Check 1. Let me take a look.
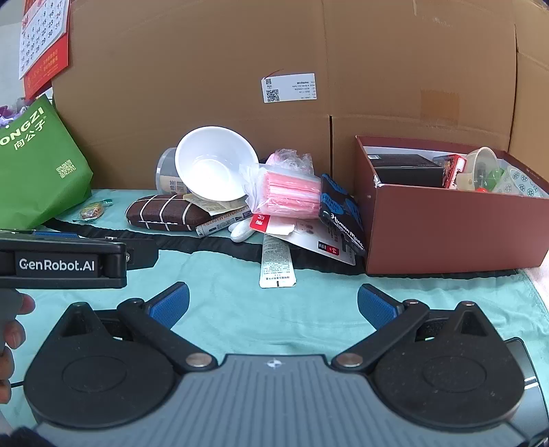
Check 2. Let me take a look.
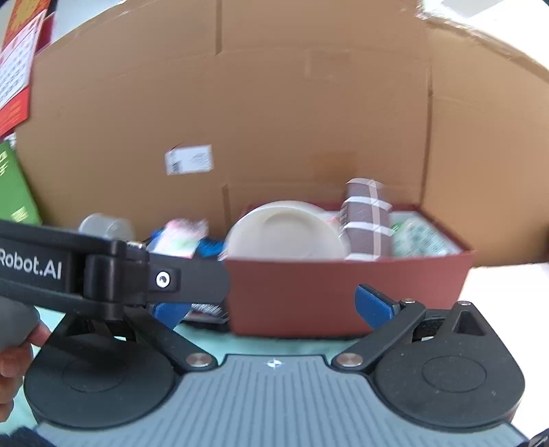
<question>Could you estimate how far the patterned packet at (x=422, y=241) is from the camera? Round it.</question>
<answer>approximately 28 cm</answer>
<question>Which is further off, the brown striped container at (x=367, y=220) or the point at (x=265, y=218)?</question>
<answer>the brown striped container at (x=367, y=220)</answer>
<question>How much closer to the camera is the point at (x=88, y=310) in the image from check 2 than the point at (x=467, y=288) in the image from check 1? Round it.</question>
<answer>16 cm</answer>
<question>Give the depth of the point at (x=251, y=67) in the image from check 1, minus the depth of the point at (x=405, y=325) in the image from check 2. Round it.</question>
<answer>24 cm</answer>
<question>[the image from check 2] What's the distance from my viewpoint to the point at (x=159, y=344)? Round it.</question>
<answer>approximately 6 cm</answer>
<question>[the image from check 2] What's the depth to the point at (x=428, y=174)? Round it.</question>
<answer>approximately 36 cm</answer>
